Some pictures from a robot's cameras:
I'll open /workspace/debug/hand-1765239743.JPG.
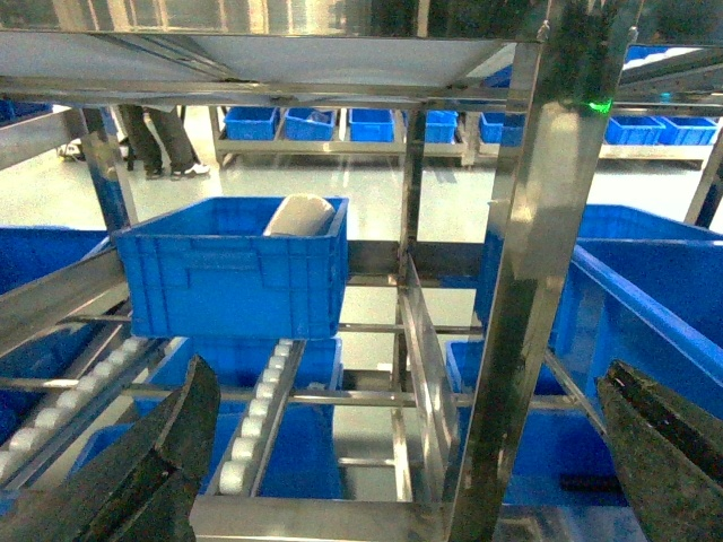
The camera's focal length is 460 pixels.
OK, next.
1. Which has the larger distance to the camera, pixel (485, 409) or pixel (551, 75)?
pixel (485, 409)
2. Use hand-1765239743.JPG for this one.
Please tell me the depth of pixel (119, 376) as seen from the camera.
62.5 centimetres
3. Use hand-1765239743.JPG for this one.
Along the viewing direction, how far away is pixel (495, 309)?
26.0 centimetres
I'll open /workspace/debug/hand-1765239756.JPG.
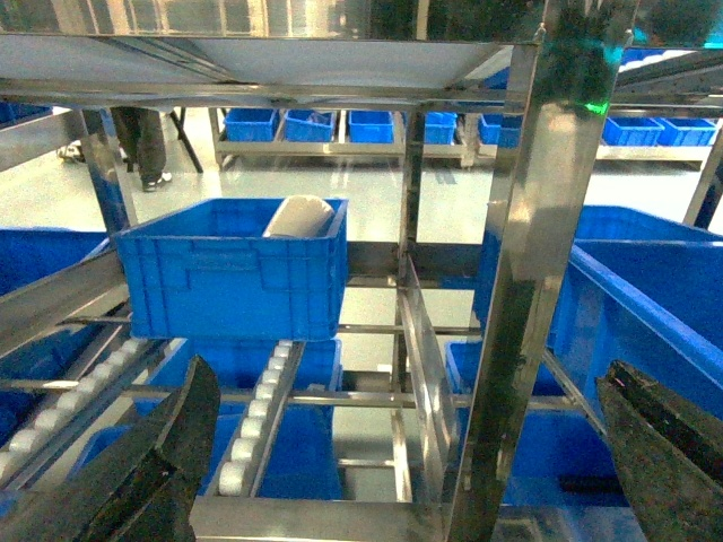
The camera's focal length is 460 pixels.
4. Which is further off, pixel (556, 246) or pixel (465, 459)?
pixel (465, 459)
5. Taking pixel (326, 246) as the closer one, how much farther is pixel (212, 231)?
37.3 centimetres
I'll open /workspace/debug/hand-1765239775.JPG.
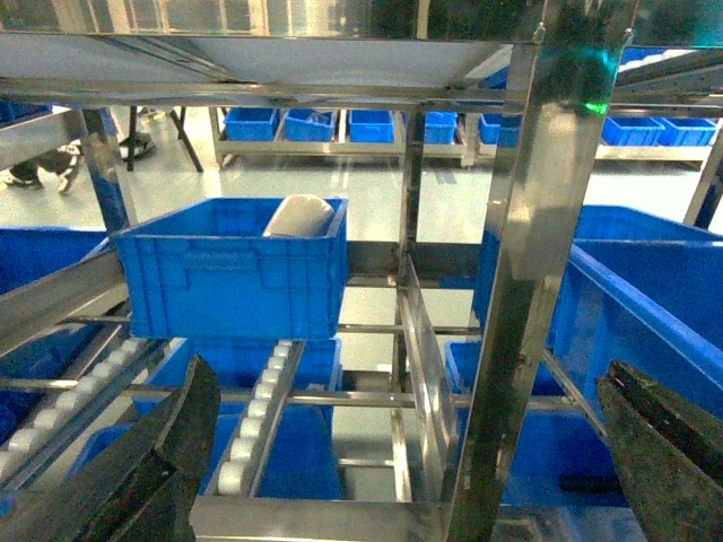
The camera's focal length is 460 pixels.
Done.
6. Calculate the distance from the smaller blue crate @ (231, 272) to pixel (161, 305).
12.5 centimetres
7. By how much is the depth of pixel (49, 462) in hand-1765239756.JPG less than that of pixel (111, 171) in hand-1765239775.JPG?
46.6 centimetres
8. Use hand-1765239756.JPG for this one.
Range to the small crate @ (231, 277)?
65.7 centimetres
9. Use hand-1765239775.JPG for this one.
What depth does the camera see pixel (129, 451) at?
7.6 centimetres
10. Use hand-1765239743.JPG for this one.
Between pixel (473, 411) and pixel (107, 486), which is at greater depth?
pixel (473, 411)
